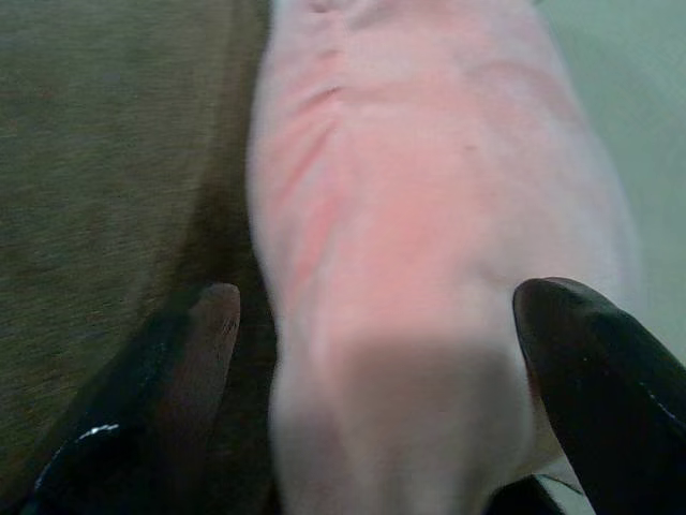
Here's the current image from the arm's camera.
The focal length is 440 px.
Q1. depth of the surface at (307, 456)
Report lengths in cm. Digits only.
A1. 8.4

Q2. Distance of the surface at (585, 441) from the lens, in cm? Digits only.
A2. 7.6

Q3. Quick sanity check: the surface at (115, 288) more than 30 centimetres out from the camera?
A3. no

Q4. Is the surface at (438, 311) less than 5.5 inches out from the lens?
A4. yes

